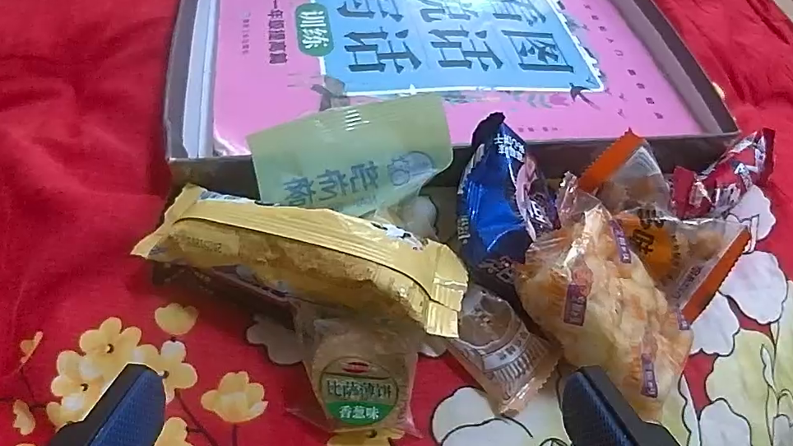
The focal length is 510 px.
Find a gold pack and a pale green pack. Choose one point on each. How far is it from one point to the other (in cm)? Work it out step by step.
Gold pack: pixel (297, 262), depth ≈ 15.7 cm
Pale green pack: pixel (350, 159), depth ≈ 19.1 cm
Gap in the image plane ≈ 4.0 cm
Depth gap = 19.1 − 15.7 = 3.4 cm
Distance = √(gap in the image plane² + depth gap²) = √(4.0² + 3.4²) = 5.2 cm
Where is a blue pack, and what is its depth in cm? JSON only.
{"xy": [503, 200], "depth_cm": 18.1}
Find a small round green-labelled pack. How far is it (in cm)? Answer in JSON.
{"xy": [359, 389], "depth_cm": 16.1}
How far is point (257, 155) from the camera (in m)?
0.189
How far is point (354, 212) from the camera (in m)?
0.194
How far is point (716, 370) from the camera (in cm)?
19.2
